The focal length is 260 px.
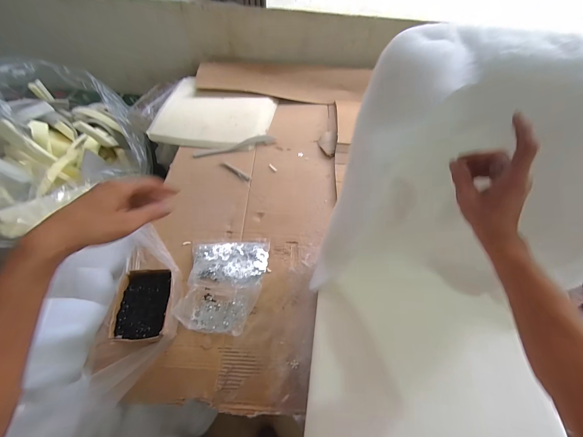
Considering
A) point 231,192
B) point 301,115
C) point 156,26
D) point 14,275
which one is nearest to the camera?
point 14,275

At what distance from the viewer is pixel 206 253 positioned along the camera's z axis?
2.271ft

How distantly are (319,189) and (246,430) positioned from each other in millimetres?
1035

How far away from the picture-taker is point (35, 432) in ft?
1.616

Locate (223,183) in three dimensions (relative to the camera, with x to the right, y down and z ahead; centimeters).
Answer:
(-21.9, -11.4, 82.9)

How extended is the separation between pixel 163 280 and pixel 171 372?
0.197 meters

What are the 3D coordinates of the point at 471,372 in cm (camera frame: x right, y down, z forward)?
(38.9, 33.4, 55.8)

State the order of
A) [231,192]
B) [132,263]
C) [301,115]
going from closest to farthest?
1. [132,263]
2. [231,192]
3. [301,115]

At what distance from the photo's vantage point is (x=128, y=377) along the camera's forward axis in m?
0.544

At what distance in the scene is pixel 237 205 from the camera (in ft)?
2.592

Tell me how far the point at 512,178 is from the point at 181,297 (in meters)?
0.656

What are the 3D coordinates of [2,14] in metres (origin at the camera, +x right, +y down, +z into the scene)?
(-1.199, -0.848, 1.066)

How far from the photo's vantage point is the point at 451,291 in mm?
614

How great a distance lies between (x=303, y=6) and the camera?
105.6cm

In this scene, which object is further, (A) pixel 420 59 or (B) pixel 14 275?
(A) pixel 420 59

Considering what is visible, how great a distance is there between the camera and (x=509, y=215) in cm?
32.5

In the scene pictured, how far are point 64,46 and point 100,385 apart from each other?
1.475m

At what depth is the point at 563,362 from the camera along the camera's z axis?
0.288m

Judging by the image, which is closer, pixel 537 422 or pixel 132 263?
pixel 537 422

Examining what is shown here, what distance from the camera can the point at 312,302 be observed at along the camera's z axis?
2.105 ft

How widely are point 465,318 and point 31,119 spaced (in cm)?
157.0

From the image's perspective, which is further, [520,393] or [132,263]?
[132,263]

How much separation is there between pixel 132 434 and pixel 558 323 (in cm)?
93.6
